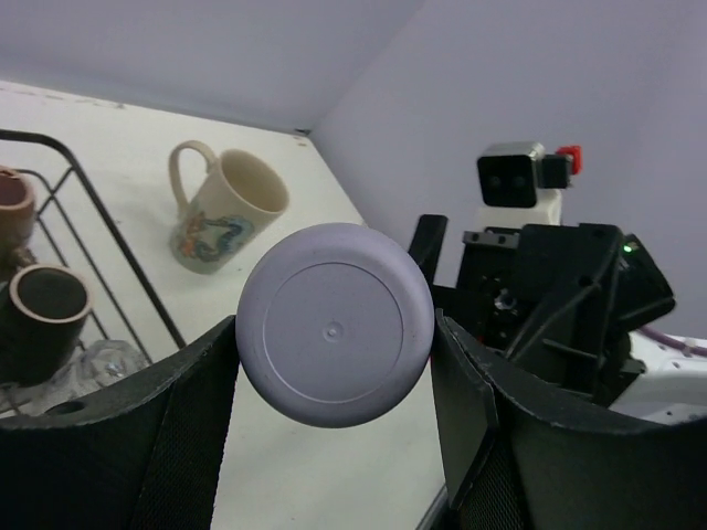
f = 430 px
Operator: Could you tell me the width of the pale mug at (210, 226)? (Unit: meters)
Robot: 0.129 m.
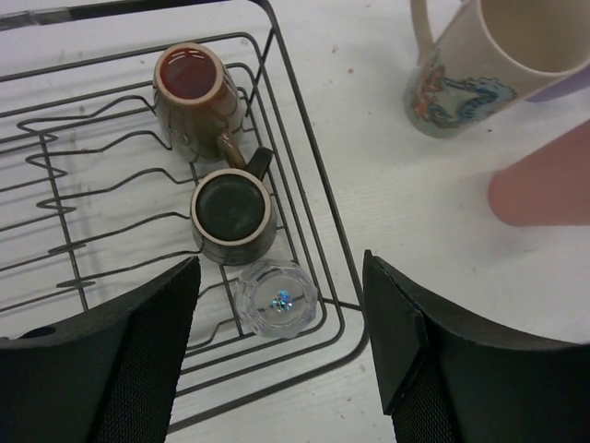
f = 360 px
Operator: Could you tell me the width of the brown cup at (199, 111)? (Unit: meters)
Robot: 0.058 m.
